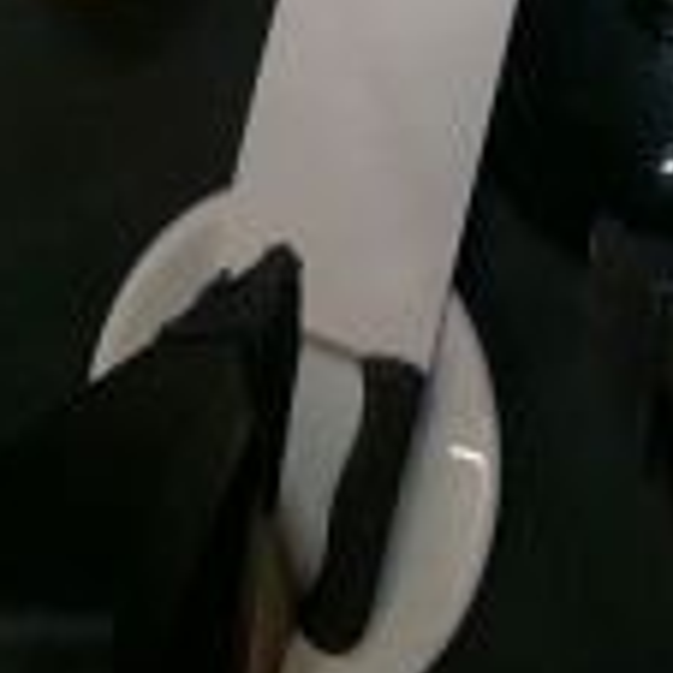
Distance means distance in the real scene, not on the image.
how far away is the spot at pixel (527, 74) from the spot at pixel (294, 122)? Somewhere around 0.063 m.
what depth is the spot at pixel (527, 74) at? Estimated at 0.244 m.
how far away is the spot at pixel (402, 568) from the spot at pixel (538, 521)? Estimated: 0.039 m.
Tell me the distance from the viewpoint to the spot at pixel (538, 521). It's about 0.258 m away.
